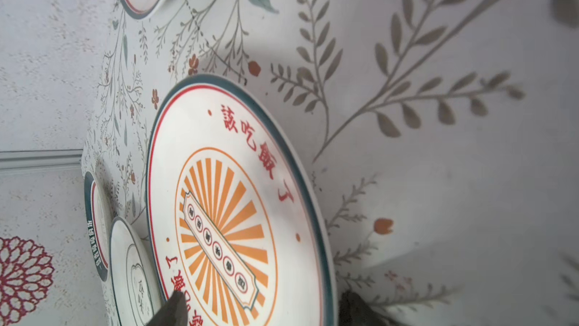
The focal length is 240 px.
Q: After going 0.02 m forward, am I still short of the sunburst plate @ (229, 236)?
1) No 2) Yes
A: 2
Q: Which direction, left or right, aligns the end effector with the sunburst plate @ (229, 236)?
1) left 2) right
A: 1
